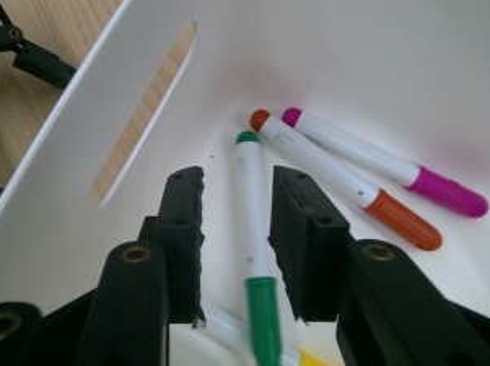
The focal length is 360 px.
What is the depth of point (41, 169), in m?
0.086
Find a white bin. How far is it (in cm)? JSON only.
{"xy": [411, 56], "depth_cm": 17.0}
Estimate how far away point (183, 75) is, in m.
0.155
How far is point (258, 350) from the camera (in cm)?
19.9
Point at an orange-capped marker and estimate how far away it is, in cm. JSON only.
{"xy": [360, 191], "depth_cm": 23.2}
